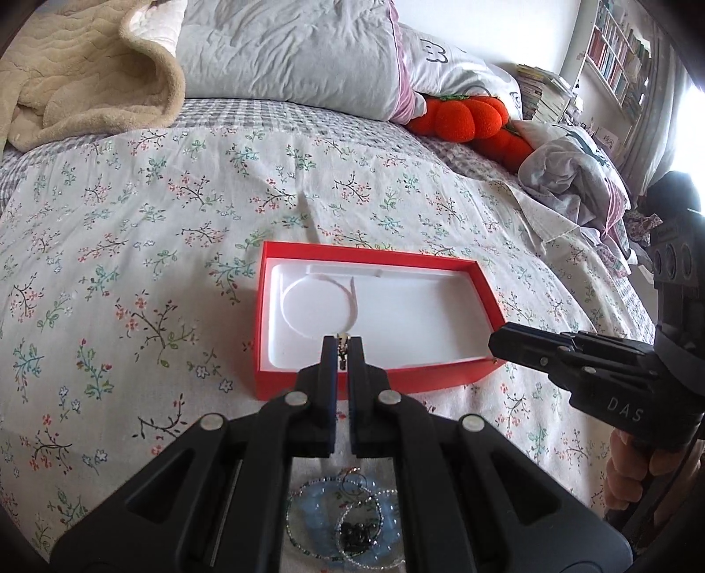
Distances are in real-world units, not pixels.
**Question:** For the log: distance between the point at (379, 107) and the point at (400, 242)?
**Answer:** 45.6 cm

**Question:** Answer this for the image: the floral bedspread at (132, 247) closer to the camera than the point at (400, 242)? Yes or no?
**Answer:** yes

**Question:** How far is the point at (242, 444) from where the picture was taken?
**Answer:** 6.3 cm

**Question:** Length of the straight line joining the floral bedspread at (132, 247) and the point at (445, 396)?
**Answer:** 30.9 cm

**Question:** Which of the point at (501, 128) and the point at (445, 396) is the camera farther from?
**Answer:** the point at (501, 128)

